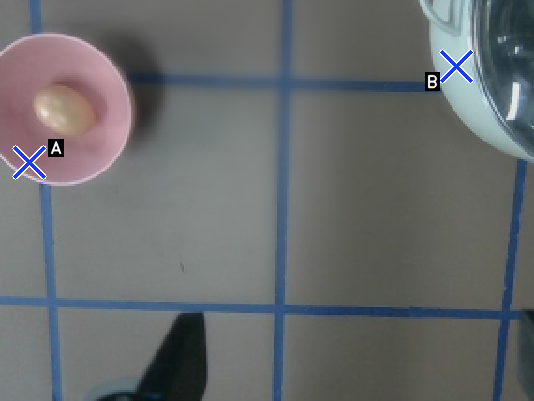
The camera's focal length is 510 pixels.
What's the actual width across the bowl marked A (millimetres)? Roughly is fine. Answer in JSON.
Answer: {"estimate_mm": 134}
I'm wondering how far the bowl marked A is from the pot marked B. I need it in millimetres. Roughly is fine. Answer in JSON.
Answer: {"estimate_mm": 387}
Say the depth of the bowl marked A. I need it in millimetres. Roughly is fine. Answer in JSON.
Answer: {"estimate_mm": 465}
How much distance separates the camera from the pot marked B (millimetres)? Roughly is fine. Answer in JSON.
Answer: {"estimate_mm": 408}
